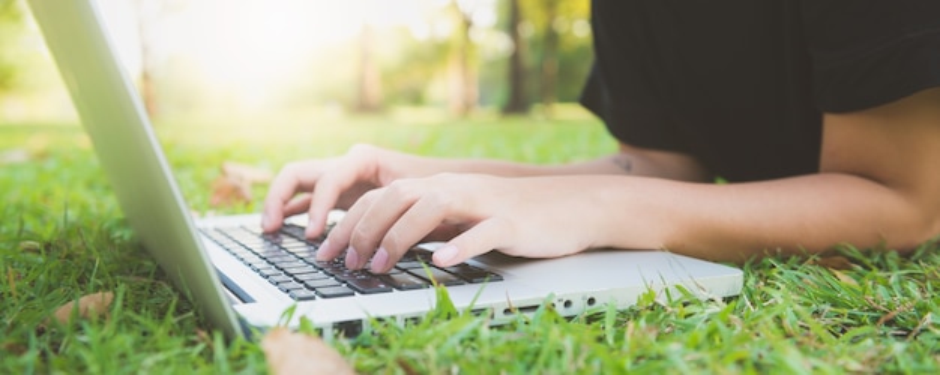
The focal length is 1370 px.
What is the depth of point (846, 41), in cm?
74.2
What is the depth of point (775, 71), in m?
0.881
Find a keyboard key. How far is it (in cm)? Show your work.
Location: (437, 276)
Edge pixels: (409, 270), (464, 282)
Size in the image = sqrt((464 - 409)**2 + (282 - 270)**2) = 56 px
Physical size ~ 2.7 cm
Depth = focal length * physical size / size in the image = 1370 * 2.7 / 56 = 66.1 cm
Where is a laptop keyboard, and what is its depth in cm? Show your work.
Location: (334, 275)
Edge pixels: (201, 230), (502, 278)
Size in the image = sqrt((502 - 201)**2 + (278 - 230)**2) = 305 px
Physical size ~ 14.7 cm
Depth = focal length * physical size / size in the image = 1370 * 14.7 / 305 = 66.0 cm
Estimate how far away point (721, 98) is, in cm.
92.7
